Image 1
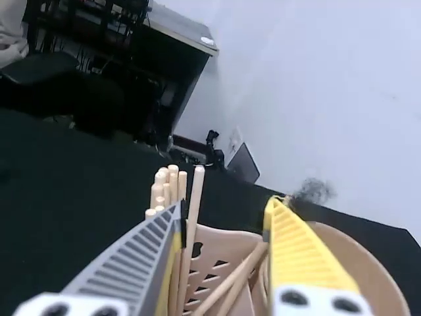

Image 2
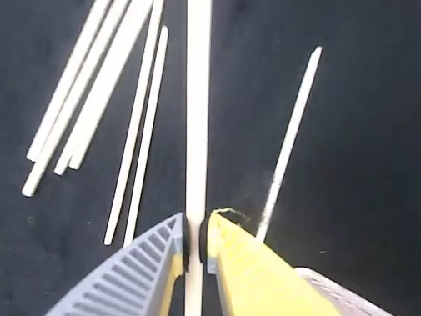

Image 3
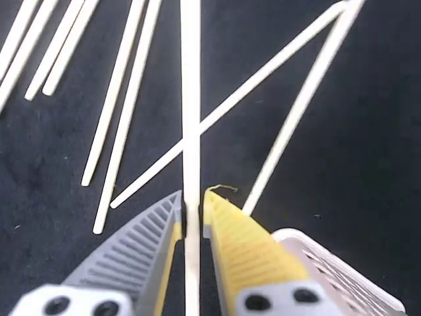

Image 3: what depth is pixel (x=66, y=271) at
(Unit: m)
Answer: It's roughly 0.21 meters from the lens.
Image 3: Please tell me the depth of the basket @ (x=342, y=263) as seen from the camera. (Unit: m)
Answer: The camera is 0.22 meters from the basket @ (x=342, y=263).
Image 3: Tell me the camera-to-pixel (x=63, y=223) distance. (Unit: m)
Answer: Estimated at 0.20 meters.
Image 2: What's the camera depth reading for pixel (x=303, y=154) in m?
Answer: The depth is 0.29 meters.
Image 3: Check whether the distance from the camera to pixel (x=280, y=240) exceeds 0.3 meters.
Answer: No
